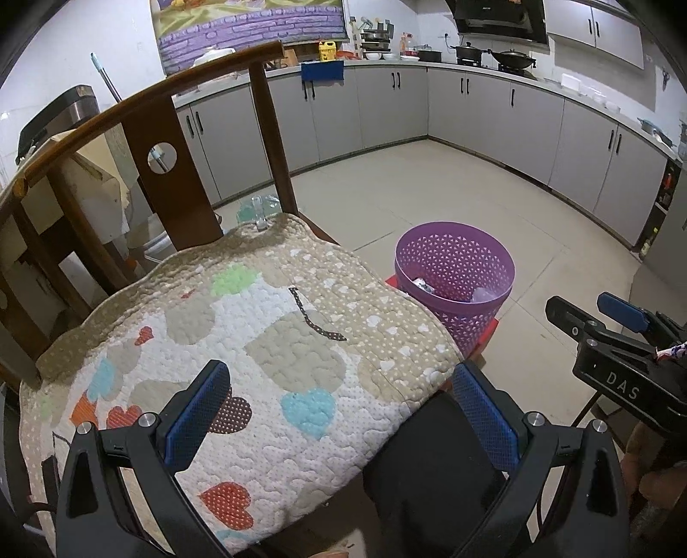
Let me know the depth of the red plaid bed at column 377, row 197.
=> This image doesn't seem to have a red plaid bed in it.
Estimate how far from the lens the curved back rail at column 171, row 141 is.
=> The depth is 306 millimetres.
Order the spot at column 299, row 92 and the spot at column 256, row 475 by distance to the camera: which is closest?
=> Closer: the spot at column 256, row 475
